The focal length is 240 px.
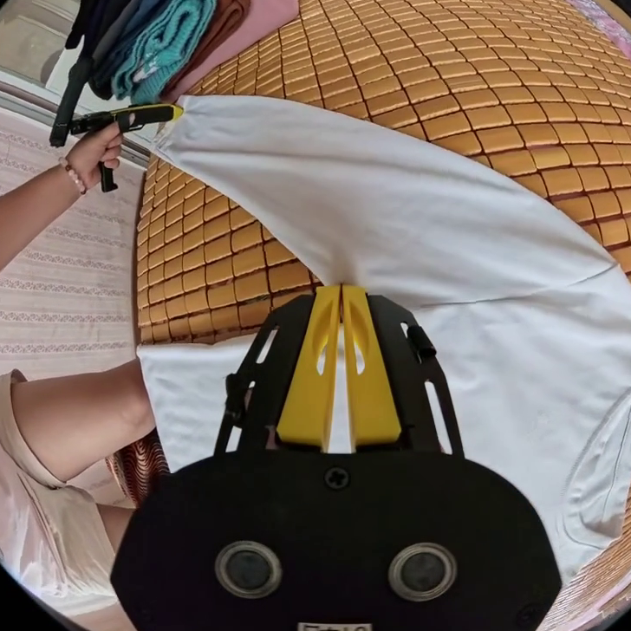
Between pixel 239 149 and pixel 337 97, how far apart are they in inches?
3.87

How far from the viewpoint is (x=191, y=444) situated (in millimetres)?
216

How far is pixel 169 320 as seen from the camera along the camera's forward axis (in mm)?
226

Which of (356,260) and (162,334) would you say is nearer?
(356,260)

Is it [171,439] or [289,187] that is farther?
[171,439]

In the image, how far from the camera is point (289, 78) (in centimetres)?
16.7

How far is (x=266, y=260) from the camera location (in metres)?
0.177

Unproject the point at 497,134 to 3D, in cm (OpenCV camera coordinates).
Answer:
(11.8, -11.6, 10.2)

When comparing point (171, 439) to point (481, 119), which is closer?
point (481, 119)

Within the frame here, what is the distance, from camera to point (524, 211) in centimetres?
10.0

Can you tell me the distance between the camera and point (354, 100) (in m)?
0.142

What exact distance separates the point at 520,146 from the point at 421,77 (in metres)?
0.094

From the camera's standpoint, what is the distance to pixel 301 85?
0.529 ft

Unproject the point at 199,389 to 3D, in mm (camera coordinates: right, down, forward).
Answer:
(-104, 67, 204)

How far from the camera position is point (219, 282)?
0.195 metres

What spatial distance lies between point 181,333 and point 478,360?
0.782 feet

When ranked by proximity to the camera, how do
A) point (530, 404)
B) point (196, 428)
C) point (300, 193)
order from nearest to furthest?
point (530, 404)
point (300, 193)
point (196, 428)

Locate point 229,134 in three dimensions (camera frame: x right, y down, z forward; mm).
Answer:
(-90, -174, 192)

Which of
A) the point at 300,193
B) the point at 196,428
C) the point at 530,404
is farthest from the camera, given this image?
the point at 196,428

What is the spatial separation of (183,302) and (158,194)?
0.504 feet

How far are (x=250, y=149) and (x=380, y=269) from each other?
0.156 m

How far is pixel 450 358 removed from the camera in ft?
0.410
